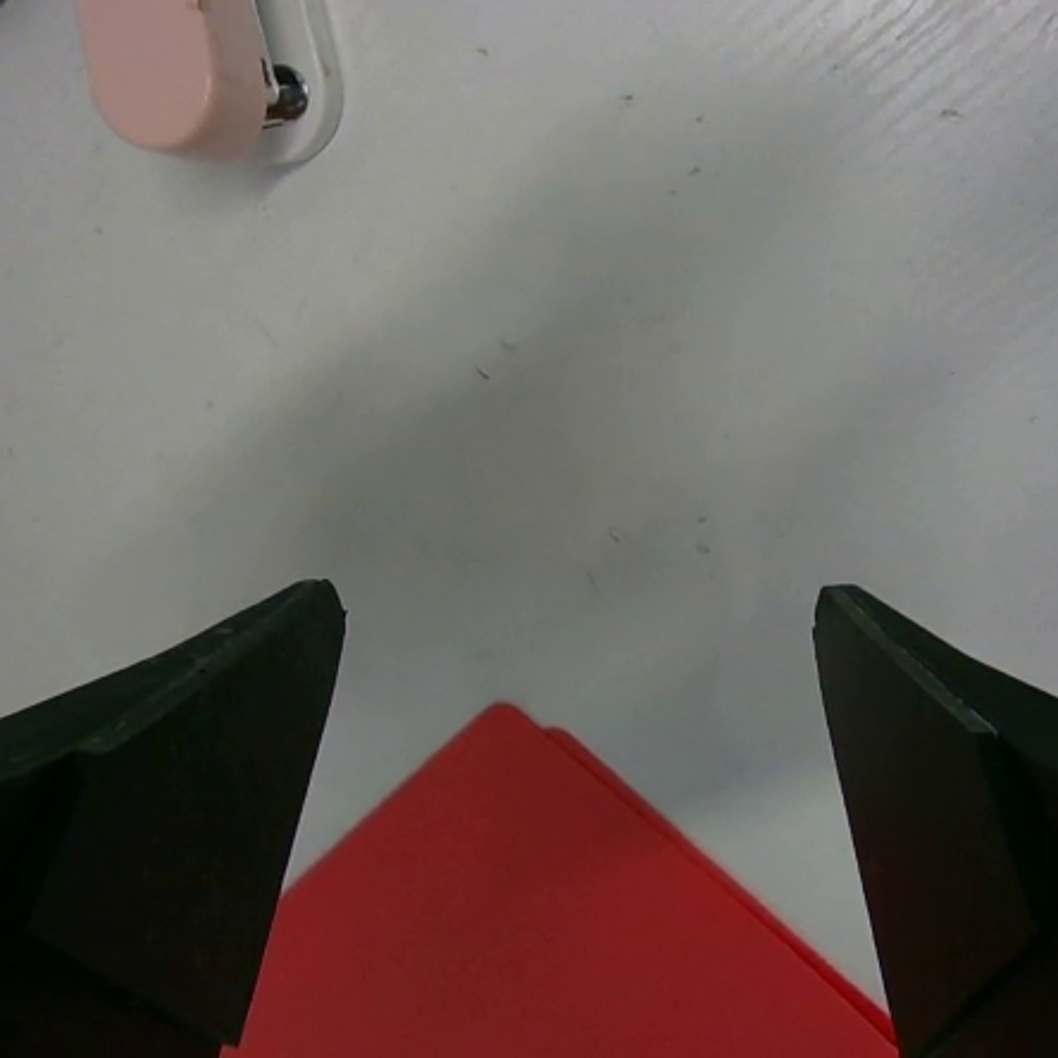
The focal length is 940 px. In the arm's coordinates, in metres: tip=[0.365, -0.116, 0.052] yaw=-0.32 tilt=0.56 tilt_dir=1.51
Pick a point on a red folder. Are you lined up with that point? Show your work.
Red folder: at (513, 913)
Going straight down, the gripper lands at: (623, 496)
Error right in the image: about -0.030 m
Error up in the image: about -0.119 m
Image right, in the arm's axes = (cos(yaw), sin(yaw)) = (cos(-0.32), sin(-0.32)) = (0.949, -0.315)
Image up, in the arm's axes = (-sin(yaw), cos(yaw)) = (0.315, 0.949)
Move = error right * image right + error up * image up = -0.030 * (0.949, -0.315) + (-0.119) * (0.315, 0.949) = (-0.066, -0.103) m
New position = tip + move = (0.365, -0.116) + (-0.066, -0.103) = (0.299, -0.219) m
Distance to move = sqrt((-0.066)^2 + (-0.103)^2) = 0.122 m
Lined up (within 0.02 m)? 0.122 >= 0.02, so no
